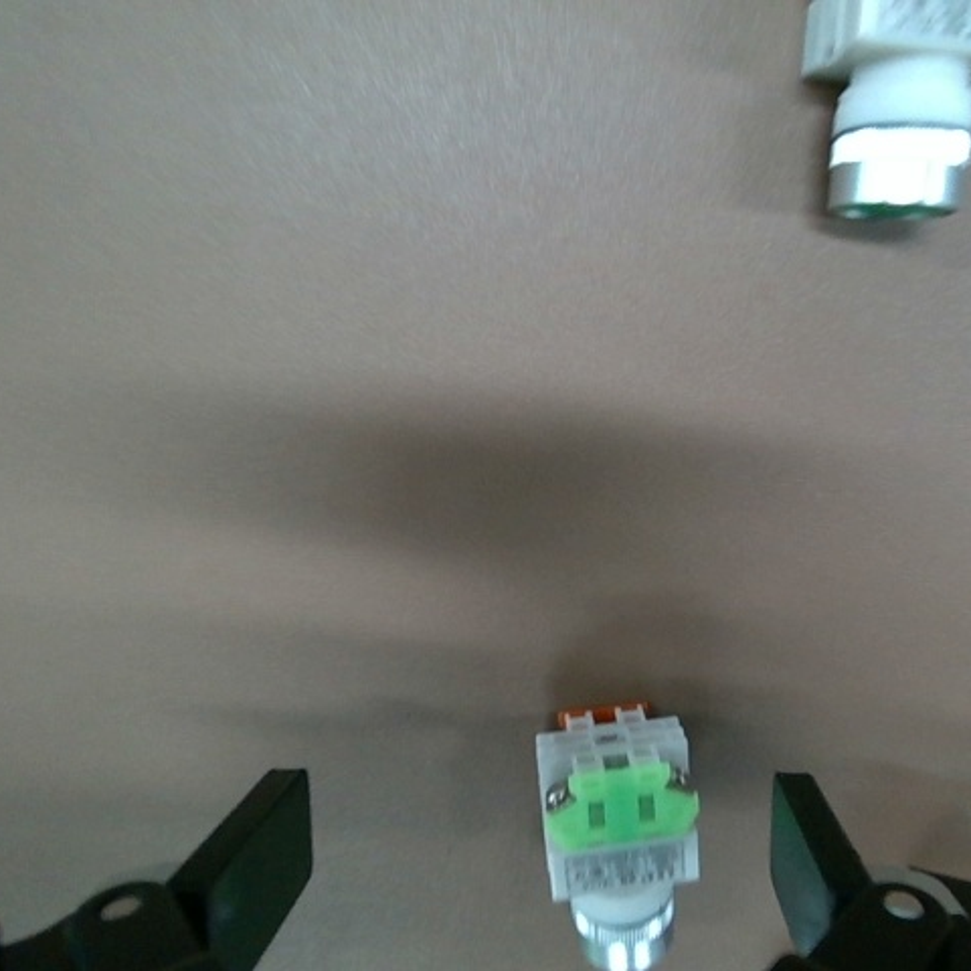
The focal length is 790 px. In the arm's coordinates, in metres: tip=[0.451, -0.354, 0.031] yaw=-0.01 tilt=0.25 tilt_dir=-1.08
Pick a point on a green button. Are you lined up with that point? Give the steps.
Green button: pixel (626, 816)
Spot straight below the gripper: (533, 692)
Gap right in the image: about 0.019 m
Gap up in the image: about -0.021 m
Image right, in the arm's axes = (cos(yaw), sin(yaw)) = (cos(-0.01), sin(-0.01)) = (1.000, -0.010)
Image up, in the arm's axes = (-sin(yaw), cos(yaw)) = (0.010, 1.000)
Move = gap right * image right + gap up * image up = 0.019 * (1.000, -0.010) + (-0.021) * (0.010, 1.000) = (0.019, -0.021) m
Goal = tip + move = (0.451, -0.354) + (0.019, -0.021) = (0.470, -0.375) m
Distance to move = sqrt(0.019^2 + (-0.021)^2) = 0.028 m
Lined up (within 0.02 m)? 0.028 >= 0.02, so no
